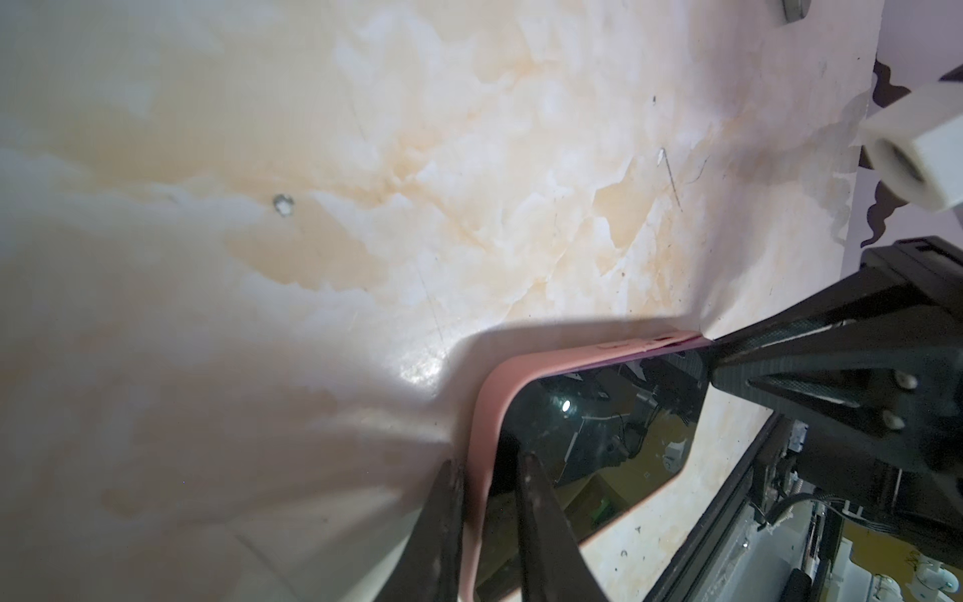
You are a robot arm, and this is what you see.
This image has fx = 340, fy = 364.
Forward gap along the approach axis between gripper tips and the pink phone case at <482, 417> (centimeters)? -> Approx. 0.7cm.
